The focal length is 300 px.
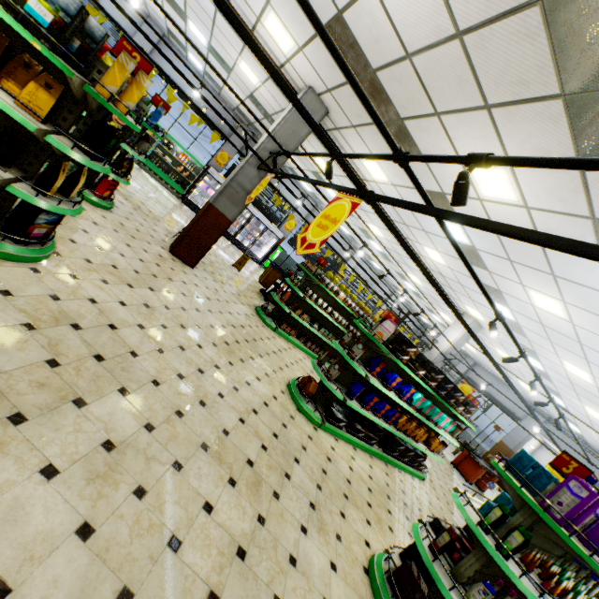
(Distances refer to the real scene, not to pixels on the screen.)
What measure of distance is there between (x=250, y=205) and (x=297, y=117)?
9425mm

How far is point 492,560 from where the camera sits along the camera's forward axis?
9.99 feet

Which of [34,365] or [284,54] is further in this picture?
[284,54]

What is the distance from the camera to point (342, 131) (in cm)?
736

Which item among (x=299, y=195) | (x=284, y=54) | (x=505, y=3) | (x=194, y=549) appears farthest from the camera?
(x=299, y=195)

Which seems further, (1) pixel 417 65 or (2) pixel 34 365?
(1) pixel 417 65

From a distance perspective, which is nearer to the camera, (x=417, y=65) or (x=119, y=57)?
(x=119, y=57)

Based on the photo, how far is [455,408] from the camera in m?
6.91

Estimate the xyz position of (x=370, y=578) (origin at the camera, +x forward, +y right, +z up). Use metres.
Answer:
(3.36, 0.79, -3.14)

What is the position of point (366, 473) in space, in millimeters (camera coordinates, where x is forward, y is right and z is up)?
(5582, 1247, -3236)

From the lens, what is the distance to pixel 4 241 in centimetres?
308

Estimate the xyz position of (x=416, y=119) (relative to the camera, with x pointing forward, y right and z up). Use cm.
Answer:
(488, 191, 293)

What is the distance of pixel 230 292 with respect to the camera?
848 cm

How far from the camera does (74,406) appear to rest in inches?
94.7

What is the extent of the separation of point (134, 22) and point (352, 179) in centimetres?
452

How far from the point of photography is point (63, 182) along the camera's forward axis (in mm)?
3436

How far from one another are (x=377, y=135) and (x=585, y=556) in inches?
266

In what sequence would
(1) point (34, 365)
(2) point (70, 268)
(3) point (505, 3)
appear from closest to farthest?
(1) point (34, 365), (3) point (505, 3), (2) point (70, 268)

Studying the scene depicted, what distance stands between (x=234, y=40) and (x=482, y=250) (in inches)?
323

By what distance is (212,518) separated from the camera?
2.53m

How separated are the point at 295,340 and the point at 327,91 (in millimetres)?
6259

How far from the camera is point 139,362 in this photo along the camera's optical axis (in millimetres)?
3387

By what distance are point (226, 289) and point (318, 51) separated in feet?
18.7
